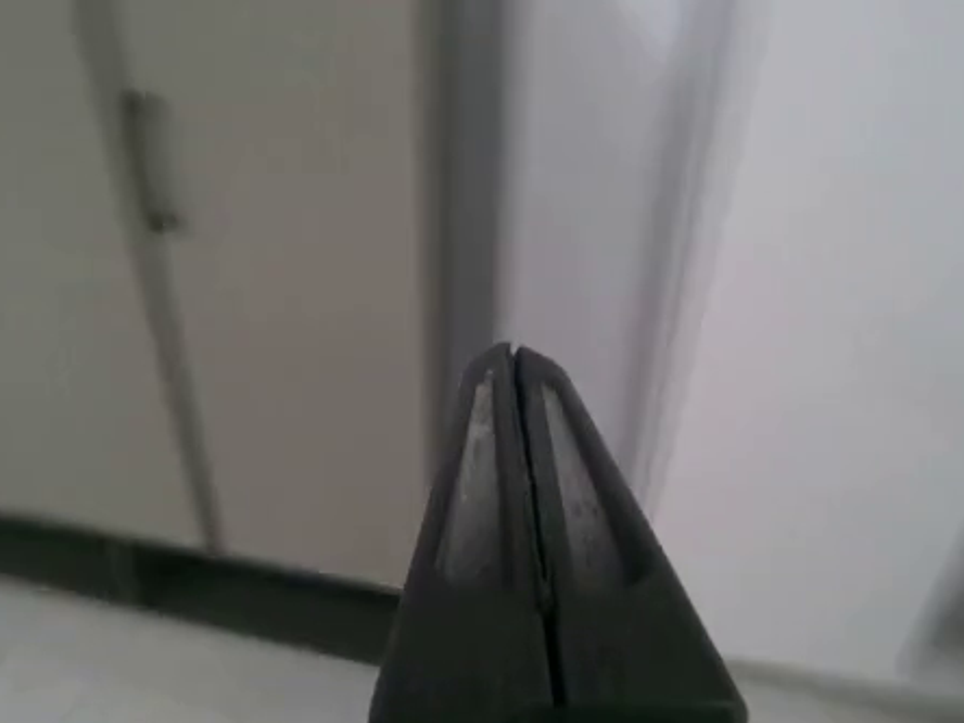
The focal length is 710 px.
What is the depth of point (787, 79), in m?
0.442
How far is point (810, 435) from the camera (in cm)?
56.2
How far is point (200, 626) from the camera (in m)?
0.889
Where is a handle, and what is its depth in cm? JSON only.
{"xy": [142, 105], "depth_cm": 54.6}
